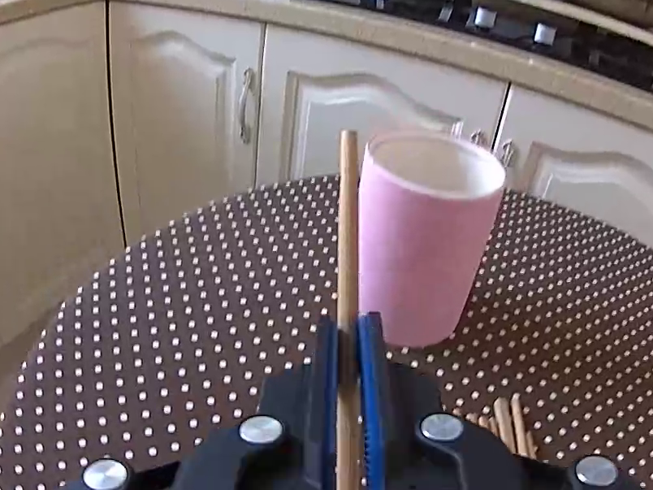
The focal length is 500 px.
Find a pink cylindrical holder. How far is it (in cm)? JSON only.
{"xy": [430, 241], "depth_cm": 26.1}
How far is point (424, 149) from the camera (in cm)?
30.8
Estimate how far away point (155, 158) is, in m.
1.068
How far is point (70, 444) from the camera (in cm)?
20.6
